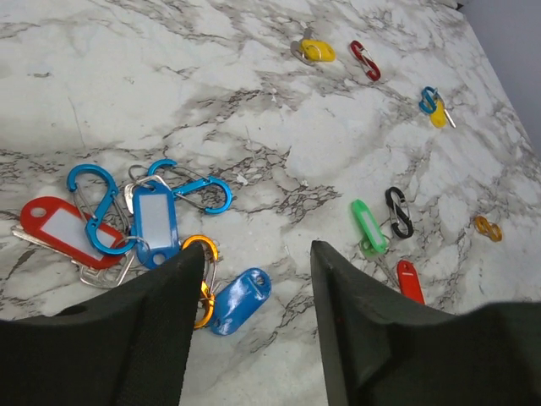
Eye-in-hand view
Q: To stop the red key tag @ x=49, y=219 from being pushed sideways into the blue key tag @ x=243, y=296, which side of the red key tag @ x=49, y=219 should a stopper go on, left or right, as the camera sees it?
A: right
Q: If something is placed just right of the red key tag @ x=49, y=219 in the picture, is it on the side of the red key tag @ x=49, y=219 that faces the blue key tag @ x=243, y=296?
A: yes
Q: Of two statements, 'the blue clip @ x=87, y=168 is left of the centre' and 'the blue clip @ x=87, y=168 is right of the centre', which is false, the first or the second?
A: the second
Q: Suppose you skip the red clip @ x=356, y=46 except when it is nearer the camera than the blue clip @ x=87, y=168. Do you skip the red clip @ x=356, y=46?
A: yes
Q: After a 180-degree roll of the camera about its lens axis, is the blue clip @ x=87, y=168 pictured to the right or left of the red clip @ x=356, y=46?
A: right
Q: If grasping right here misses the red clip @ x=356, y=46, was the gripper too far to the left or right in the camera view?
A: left
